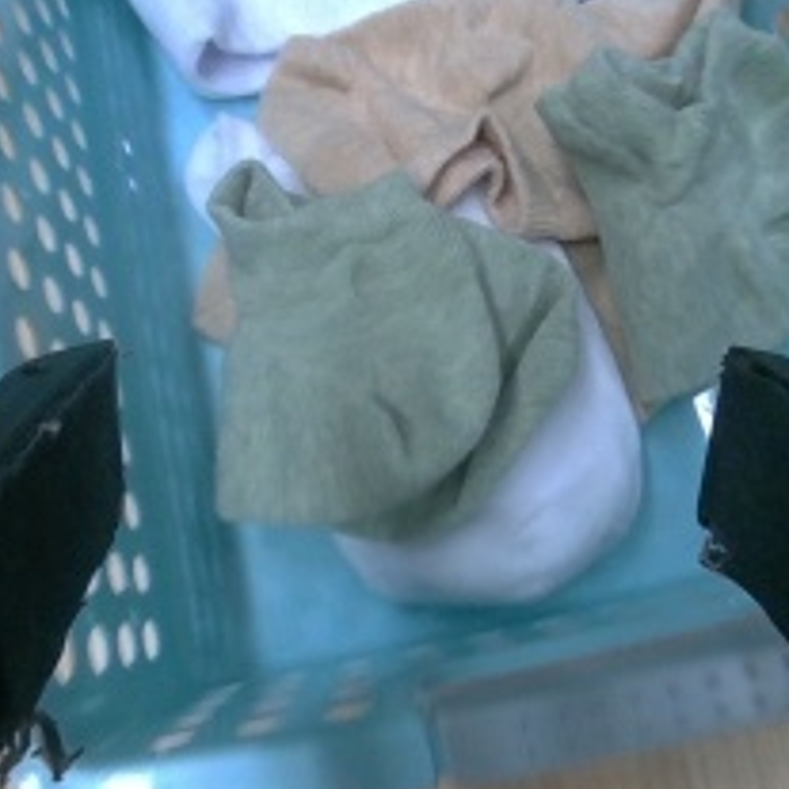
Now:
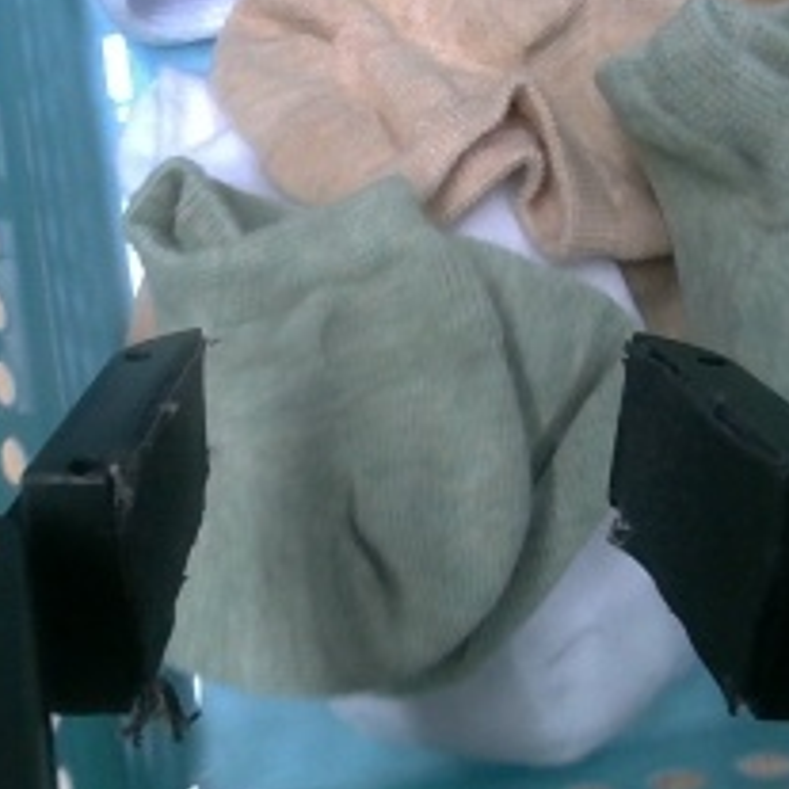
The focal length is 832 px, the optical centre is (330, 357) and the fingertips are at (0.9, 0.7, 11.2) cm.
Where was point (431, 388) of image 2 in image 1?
[429, 310]
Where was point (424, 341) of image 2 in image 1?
[423, 280]
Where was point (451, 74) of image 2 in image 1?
[436, 113]
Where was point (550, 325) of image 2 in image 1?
[510, 273]
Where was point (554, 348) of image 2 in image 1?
[514, 288]
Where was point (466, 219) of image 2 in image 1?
[450, 208]
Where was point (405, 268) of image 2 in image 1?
[409, 230]
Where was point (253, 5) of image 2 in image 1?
[288, 68]
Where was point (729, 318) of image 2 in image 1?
[636, 268]
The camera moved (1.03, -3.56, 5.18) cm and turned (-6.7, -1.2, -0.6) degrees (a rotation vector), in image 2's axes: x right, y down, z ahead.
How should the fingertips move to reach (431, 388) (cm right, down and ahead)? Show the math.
Same point in image 1: (429, 310)
Lens distortion: small
Without the rotation = (429, 310) rotated by (6.7, 1.2, 0.6) degrees = (449, 212)
Disparity in y = 212 − 388 = -176 px
Pixels from centre = 212 − 357 = -145 px
Depth = (focal length × move down − pixels from centre × move ahead) ÷ disparity = (832 × (-3.56) − (-145) × 5.18) ÷ (-176) = (-2961.92 − (-751.1)) ÷ (-176) = -2210.82 ÷ (-176) = 12.6 cm
Right of the camera = (x − centre x) × depth ÷ focal length = (431 − 330) × 12.6 ÷ 832 = 1.5 cm
Down from the camera = (y − centre y) × depth ÷ focal length = (388 − 357) × 12.6 ÷ 832 = 0.5 cm
Offset = (right, down, depth) − fingertips = (1.5, 0.5, 12.6) − (0.9, 0.7, 11.2) = (0.6, -0.2, 1.4) cm
If I closed now, would that point be between the fingertips? maybe
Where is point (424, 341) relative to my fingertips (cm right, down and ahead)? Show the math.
Same point in image 1: (423, 280)
Lens distortion: small
Without the rotation = (423, 280) rotated by (6.7, 1.2, 0.6) degrees = (444, 181)
Disparity in y = 181 − 341 = -160 px
Pixels from centre = 181 − 357 = -176 px
Depth = (focal length × move down − pixels from centre × move ahead) ÷ disparity = (832 × (-3.56) − (-176) × 5.18) ÷ (-160) = (-2961.92 − (-911.68)) ÷ (-160) = -2050.24 ÷ (-160) = 12.8 cm
Right of the camera = (x − centre x) × depth ÷ focal length = (424 − 330) × 12.8 ÷ 832 = 1.4 cm
Down from the camera = (y − centre y) × depth ÷ focal length = (341 − 357) × 12.8 ÷ 832 = -0.2 cm
Offset = (right, down, depth) − fingertips = (1.4, -0.2, 12.8) − (0.9, 0.7, 11.2) = (0.5, -0.9, 1.6) cm
If I closed now, would that point be between the fingertips? no
